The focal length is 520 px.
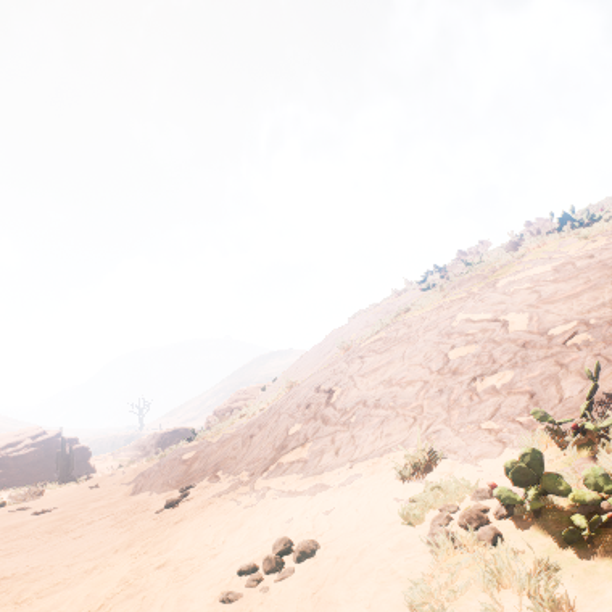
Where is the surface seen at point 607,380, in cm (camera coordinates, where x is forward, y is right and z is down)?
(486, 279, 73)

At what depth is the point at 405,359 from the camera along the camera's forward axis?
8025mm

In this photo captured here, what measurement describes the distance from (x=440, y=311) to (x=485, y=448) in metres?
4.63

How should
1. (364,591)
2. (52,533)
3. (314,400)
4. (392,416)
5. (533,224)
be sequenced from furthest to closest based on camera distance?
(533,224)
(52,533)
(314,400)
(392,416)
(364,591)

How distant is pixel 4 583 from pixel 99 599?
100 inches

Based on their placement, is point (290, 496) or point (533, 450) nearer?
point (533, 450)

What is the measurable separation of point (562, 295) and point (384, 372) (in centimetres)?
270

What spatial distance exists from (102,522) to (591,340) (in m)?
9.06

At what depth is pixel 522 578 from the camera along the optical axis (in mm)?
2603

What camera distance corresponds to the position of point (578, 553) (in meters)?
2.83

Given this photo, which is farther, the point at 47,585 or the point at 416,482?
the point at 47,585

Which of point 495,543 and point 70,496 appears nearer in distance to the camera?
point 495,543

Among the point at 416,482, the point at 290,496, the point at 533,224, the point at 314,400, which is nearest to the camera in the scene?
the point at 416,482

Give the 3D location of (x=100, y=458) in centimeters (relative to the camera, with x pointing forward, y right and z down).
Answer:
(5401, -2246, 1687)

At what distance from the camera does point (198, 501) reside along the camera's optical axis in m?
7.88

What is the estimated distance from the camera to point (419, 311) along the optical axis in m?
10.1

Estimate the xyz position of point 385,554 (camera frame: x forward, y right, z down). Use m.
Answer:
(3.58, 0.57, 1.80)

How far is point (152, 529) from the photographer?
23.7 feet

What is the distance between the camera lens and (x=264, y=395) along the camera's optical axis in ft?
58.5

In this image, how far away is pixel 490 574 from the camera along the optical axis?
2716 millimetres

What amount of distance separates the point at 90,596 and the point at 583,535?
4.41 metres

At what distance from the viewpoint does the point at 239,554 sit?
4654mm

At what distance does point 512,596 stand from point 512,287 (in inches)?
248
